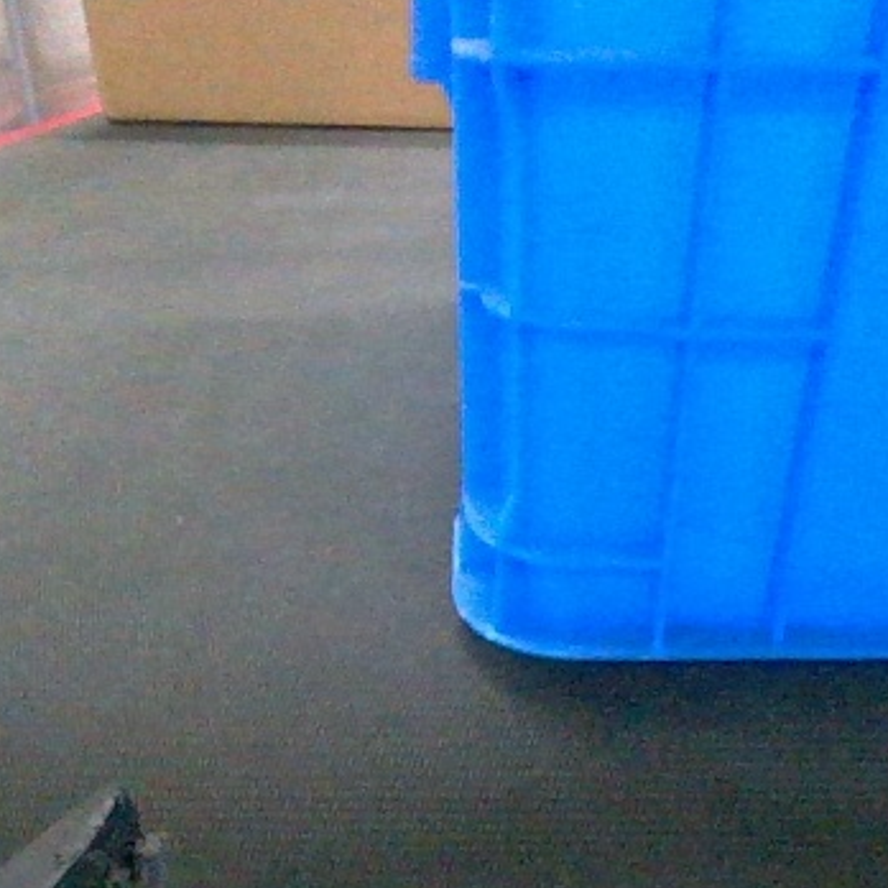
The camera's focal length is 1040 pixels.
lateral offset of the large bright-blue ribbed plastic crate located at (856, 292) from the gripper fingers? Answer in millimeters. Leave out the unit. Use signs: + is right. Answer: 62
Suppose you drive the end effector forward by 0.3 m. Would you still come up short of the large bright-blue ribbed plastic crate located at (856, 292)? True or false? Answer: False.
